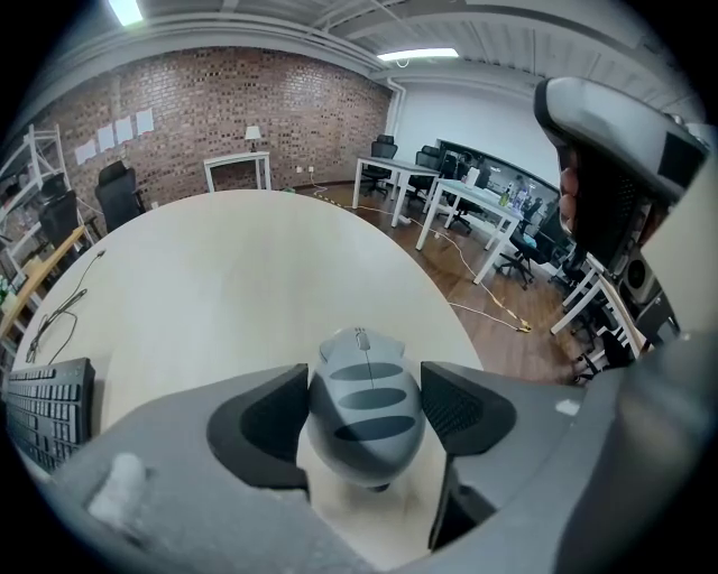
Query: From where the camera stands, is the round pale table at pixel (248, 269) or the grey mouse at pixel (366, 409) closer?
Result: grey mouse
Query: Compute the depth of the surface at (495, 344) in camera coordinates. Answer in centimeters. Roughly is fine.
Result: 102
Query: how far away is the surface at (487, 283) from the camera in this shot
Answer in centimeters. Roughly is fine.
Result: 154
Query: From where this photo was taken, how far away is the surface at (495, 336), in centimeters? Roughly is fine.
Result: 106
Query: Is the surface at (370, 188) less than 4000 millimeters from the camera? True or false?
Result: true
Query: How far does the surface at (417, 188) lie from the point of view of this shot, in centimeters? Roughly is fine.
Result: 286
